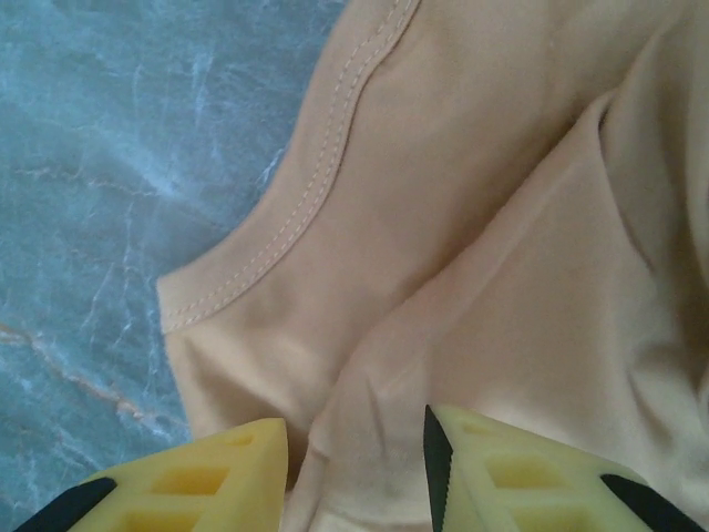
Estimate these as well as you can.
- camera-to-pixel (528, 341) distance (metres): 0.10
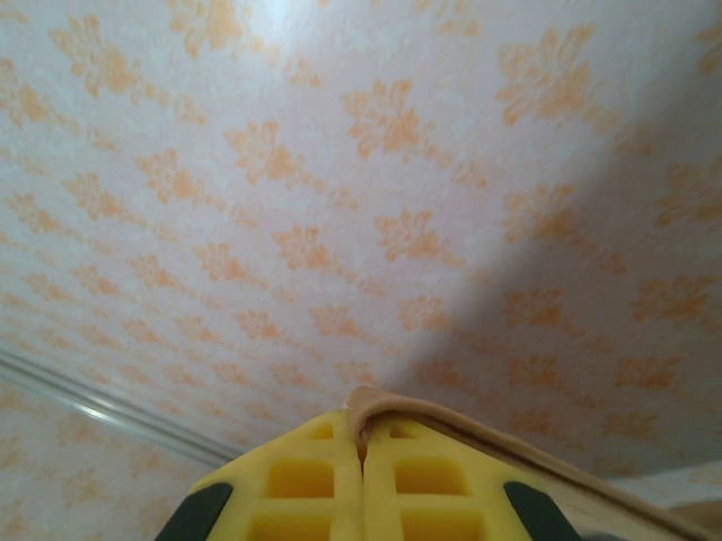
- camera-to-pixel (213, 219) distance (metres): 0.38
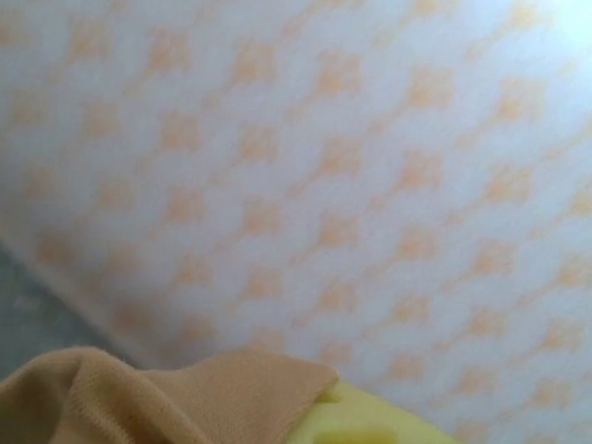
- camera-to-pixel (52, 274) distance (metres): 0.74
